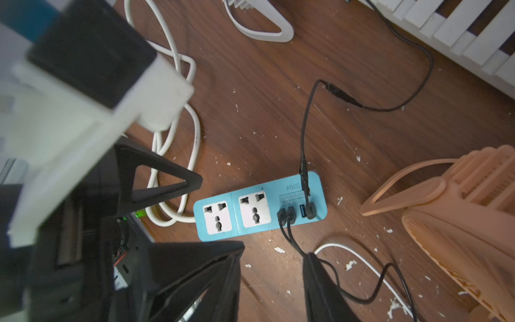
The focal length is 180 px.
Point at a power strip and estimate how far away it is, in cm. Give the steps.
Location: (240, 212)
Edge pixels: (196, 224), (323, 194)
Span in the image = √((323 - 196)² + (224 - 194)²) = 130 px
True span ≈ 15.3 cm
Distance = focal length × true span / span in the image = 180 × 15.3 / 130 = 21.2 cm
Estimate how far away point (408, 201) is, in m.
0.13
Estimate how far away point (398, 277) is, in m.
0.19
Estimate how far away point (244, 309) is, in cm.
23.9
